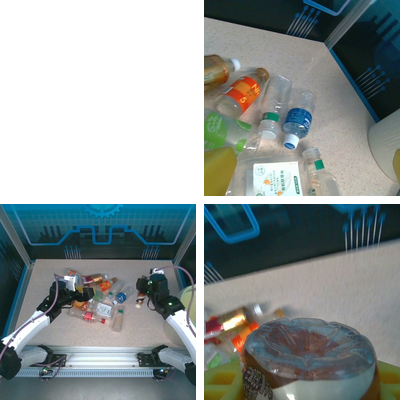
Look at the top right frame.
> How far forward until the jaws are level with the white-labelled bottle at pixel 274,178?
About 10.9 cm.
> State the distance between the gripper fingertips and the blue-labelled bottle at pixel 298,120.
Around 26.8 cm to the blue-labelled bottle at pixel 298,120.
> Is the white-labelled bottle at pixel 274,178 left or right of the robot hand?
That's left.
